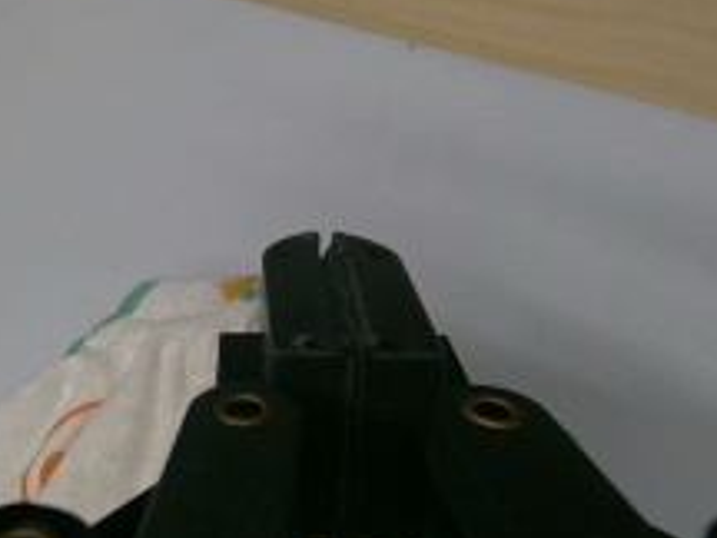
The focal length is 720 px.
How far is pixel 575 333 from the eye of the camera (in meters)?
0.171

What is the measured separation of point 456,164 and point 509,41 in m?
0.075

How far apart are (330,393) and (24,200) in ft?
0.598

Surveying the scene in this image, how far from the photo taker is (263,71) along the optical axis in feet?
0.767

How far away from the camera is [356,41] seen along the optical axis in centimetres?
23.3

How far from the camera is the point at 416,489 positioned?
0.080m

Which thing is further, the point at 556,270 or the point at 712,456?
the point at 556,270

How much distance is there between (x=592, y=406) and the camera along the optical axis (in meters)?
0.162

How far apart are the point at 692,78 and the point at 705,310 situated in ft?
0.309

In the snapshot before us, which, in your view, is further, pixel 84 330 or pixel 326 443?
pixel 84 330

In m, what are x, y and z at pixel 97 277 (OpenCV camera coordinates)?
(-0.076, 0.003, 0.202)

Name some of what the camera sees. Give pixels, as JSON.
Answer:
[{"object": "cloth", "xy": [48, 453]}]

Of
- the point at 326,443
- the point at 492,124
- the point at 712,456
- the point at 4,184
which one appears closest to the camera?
the point at 326,443

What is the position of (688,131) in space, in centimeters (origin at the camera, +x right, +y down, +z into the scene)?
(8.2, -3.5, 19.3)

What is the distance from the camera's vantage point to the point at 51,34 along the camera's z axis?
267mm

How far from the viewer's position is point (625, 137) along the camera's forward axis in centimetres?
19.6

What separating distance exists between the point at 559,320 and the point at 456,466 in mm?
111

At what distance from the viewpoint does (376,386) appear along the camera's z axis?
0.257ft
